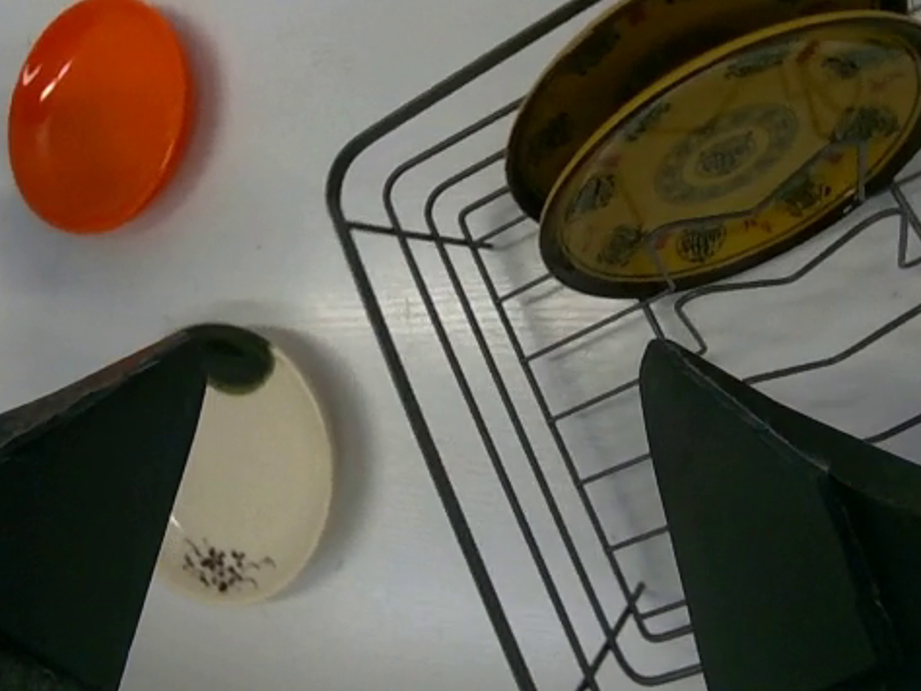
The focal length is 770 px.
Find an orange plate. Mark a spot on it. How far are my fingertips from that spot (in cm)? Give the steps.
Where the fingertips would meet: at (418, 356), depth ≈ 14.9 cm
Orange plate: at (102, 109), depth ≈ 49.2 cm
Forward = object depth - fingertip depth = 49.2 - 14.9 = 34.3 cm
Right of the fingertips ≈ -21.9 cm
Down from the fingertips ≈ -11.6 cm
Distance = sqrt(forward^2 + right^2 + down^2) = sqrt(34.3^2 + (-21.9)^2 + (-11.6)^2) = 42.3 cm
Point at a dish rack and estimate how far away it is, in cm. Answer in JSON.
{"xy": [900, 327], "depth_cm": 31.6}
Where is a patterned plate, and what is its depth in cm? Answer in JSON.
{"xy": [727, 165], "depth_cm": 28.4}
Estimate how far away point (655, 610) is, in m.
0.339
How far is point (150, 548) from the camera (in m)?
0.124
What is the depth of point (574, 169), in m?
0.253
